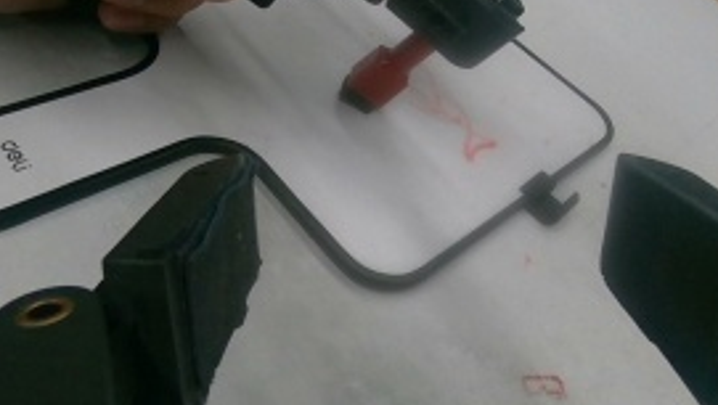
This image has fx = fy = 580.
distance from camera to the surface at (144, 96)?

20.4 cm

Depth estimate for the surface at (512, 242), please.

20.8 cm

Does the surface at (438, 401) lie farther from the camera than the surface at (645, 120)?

no

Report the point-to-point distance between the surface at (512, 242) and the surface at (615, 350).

4.9 cm

